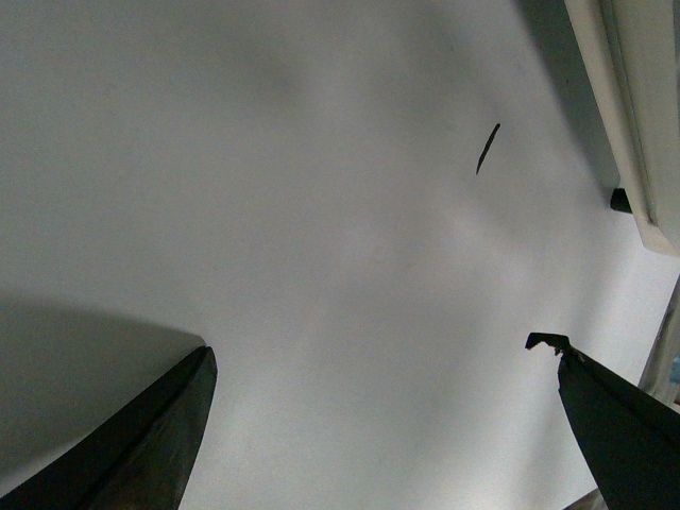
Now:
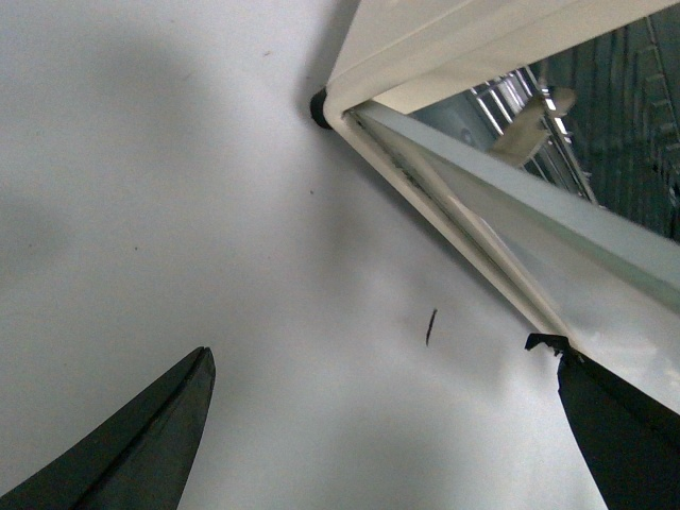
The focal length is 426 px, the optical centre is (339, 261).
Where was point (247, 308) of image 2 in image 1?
[204, 55]
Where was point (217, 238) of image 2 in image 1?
out of view
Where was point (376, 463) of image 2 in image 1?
[389, 317]
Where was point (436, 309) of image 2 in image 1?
[498, 126]
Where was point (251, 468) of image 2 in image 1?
[208, 317]
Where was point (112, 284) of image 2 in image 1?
out of view
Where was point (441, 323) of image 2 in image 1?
[502, 144]
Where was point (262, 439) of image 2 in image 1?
[228, 278]
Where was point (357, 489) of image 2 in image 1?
[360, 346]
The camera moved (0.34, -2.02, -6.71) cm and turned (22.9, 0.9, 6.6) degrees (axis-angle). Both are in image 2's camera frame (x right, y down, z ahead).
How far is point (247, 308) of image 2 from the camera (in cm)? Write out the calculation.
Same point in image 1: (204, 55)
Lens distortion: small
With the camera's turn undone = (204, 55) rotated by (-22.9, -0.9, -6.6) degrees = (198, 254)
Disparity in y = 254 - 308 = -54 px
Pixels from centre = 254 - 261 = -7 px
Depth = (focal length · move down - pixels from centre · move ahead) / disparity = (426 · (-2.02) - (-7) · (-6.71)) / (-54) = (-860.52 - 46.97) / (-54) = -907.49 / (-54) = 16.8 cm
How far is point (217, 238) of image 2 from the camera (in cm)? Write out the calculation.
Same point in image 1: out of view, so can't triangulate
Depth ≈ 15.9 cm
